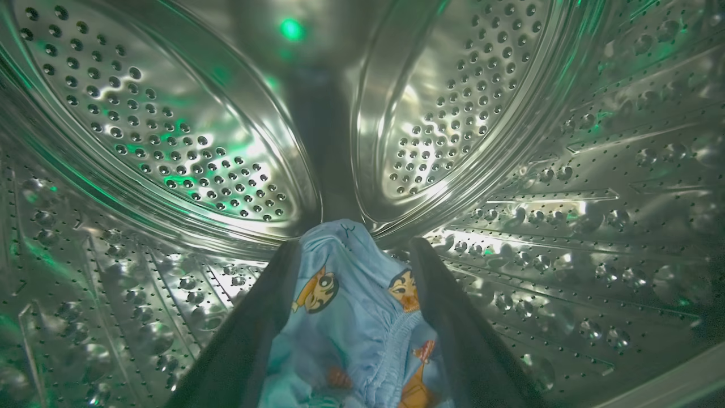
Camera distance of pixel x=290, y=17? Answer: 218 mm or so.
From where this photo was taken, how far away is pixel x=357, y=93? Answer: Depth: 263 mm.
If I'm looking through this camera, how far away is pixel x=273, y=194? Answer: Maybe 324 mm.
